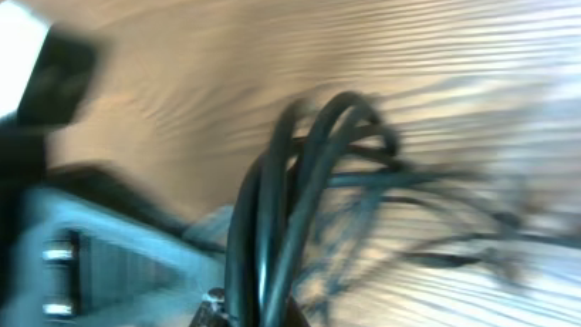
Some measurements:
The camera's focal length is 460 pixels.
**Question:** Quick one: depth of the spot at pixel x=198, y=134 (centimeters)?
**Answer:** 46.7 cm

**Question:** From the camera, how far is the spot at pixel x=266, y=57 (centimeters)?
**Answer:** 40.5 cm

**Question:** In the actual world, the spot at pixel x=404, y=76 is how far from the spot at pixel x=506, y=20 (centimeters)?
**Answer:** 7.3 cm

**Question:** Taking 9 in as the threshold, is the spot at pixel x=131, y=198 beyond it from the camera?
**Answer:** no

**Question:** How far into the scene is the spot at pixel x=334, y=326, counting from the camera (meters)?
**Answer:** 0.387 m

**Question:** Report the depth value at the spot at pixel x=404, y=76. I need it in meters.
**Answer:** 0.332 m

